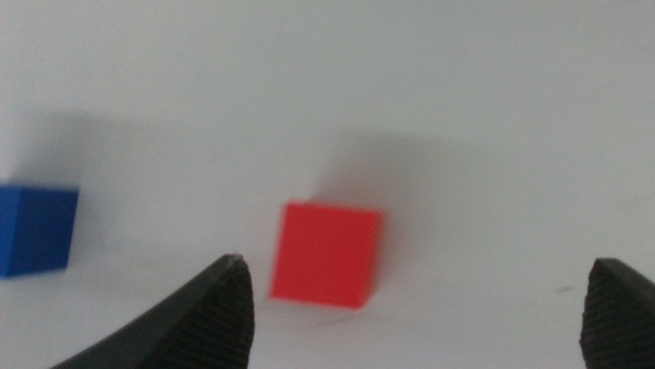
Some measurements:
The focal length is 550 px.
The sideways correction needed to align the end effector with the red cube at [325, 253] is 4 centimetres left.
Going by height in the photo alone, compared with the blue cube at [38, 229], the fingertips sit lower.
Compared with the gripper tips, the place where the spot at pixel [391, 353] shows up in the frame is lower.
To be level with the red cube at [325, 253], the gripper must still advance 13 centimetres.
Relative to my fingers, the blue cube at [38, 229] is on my left.
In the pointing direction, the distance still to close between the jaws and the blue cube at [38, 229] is 18 centimetres.
